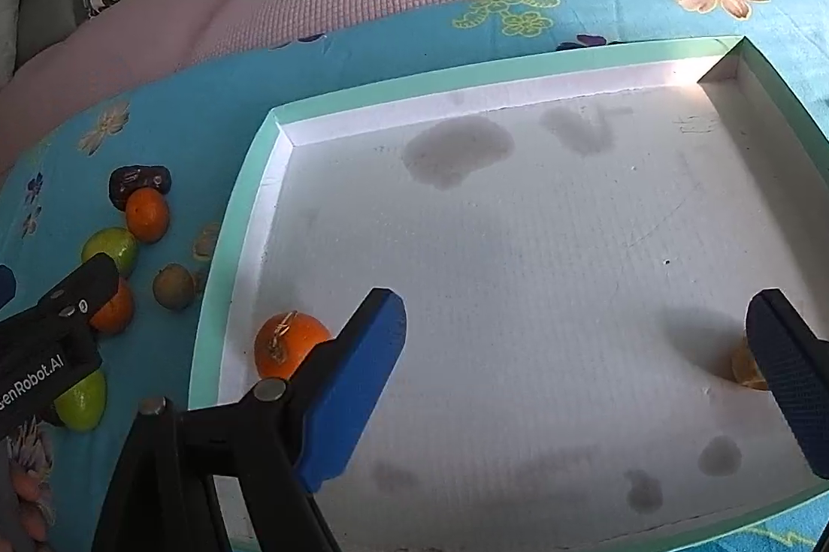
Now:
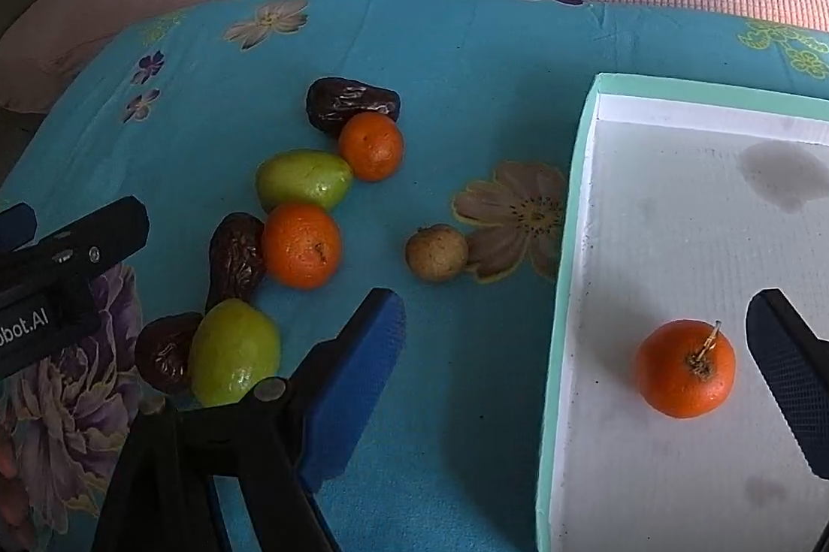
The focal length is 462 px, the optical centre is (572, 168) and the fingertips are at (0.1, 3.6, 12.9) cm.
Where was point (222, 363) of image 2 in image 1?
[72, 404]
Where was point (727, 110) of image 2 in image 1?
[396, 104]
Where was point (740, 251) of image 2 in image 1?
[384, 240]
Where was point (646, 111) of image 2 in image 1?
[326, 127]
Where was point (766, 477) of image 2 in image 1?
[392, 463]
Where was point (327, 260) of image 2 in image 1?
[117, 310]
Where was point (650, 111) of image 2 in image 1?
[329, 126]
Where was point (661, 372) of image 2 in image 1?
[258, 359]
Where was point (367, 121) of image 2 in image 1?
[137, 196]
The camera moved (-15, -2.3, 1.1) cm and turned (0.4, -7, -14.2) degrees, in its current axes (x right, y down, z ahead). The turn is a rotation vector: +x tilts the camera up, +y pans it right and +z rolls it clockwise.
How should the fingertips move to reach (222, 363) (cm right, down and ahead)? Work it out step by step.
Same point in image 1: (72, 404)
Lens distortion: too large to triangulate
Estimated depth ≈ 12.7 cm
Right of the camera ≈ -13.4 cm
Down from the camera ≈ 7.5 cm
From the fingertips = (right, down, depth) − fingertips = (-13.4, 7.5, 12.7) − (0.1, 3.6, 12.9) = (-13.5, 3.9, -0.2) cm
Between the fingers? no
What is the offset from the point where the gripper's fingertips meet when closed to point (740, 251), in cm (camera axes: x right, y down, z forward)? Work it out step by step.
Same point in image 1: (384, 240)
Lens distortion: too large to triangulate
Estimated depth ≈ 20.5 cm
Right of the camera ≈ 7.9 cm
Down from the camera ≈ 4.0 cm
From the fingertips = (right, down, depth) − fingertips = (7.9, 4.0, 20.5) − (0.1, 3.6, 12.9) = (7.8, 0.4, 7.6) cm
Between the fingers? no
